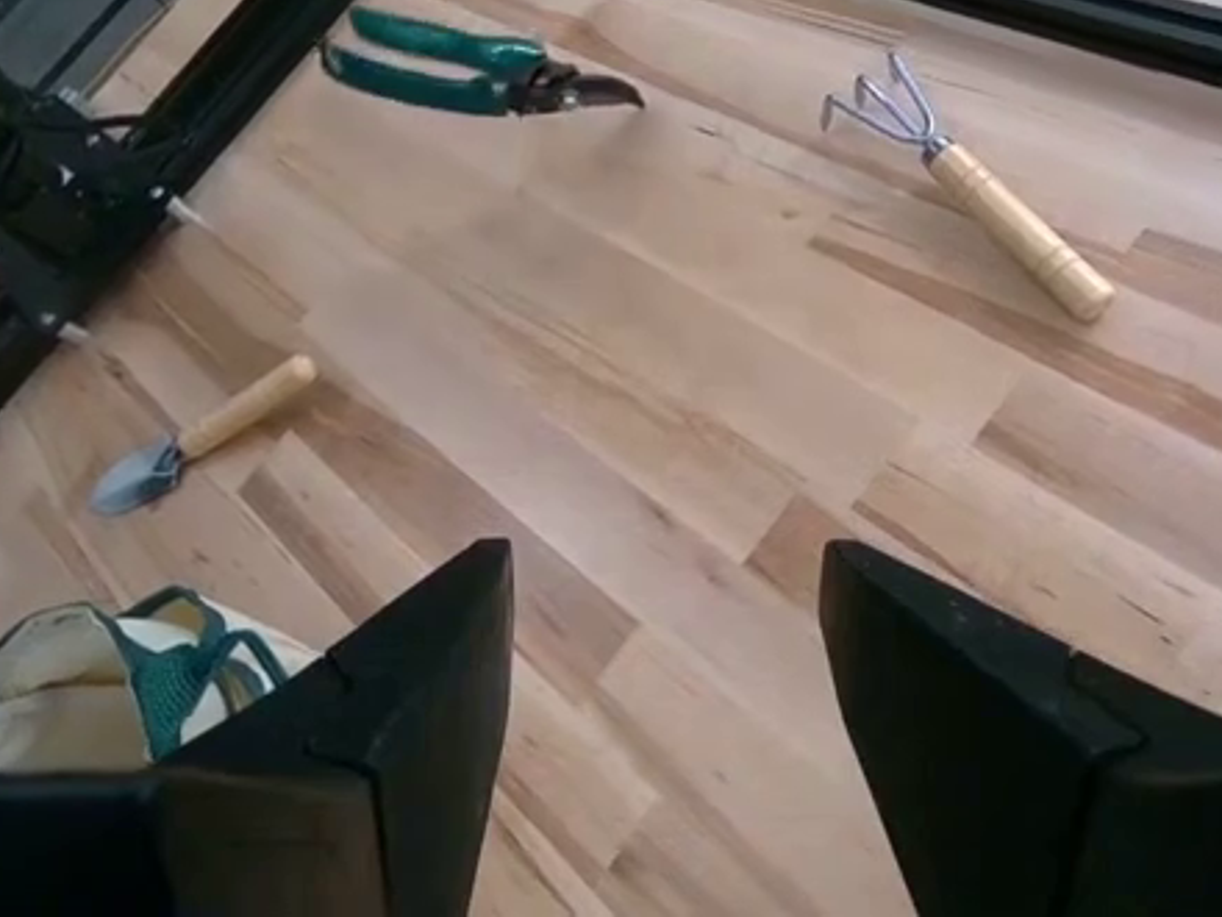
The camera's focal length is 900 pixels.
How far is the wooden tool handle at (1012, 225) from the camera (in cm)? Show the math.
Real size ≈ 9.3 cm
Endpoints: (937, 154), (1103, 311)
Apparent size = sqrt((1103 - 937)^2 + (311 - 154)^2) = 228 px
Distance from the camera = focal length * real size / apparent size = 900 * 9.3 / 228 = 36.7 cm
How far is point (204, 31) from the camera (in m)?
0.683
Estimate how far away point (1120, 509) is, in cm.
31.9
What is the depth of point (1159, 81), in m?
0.377
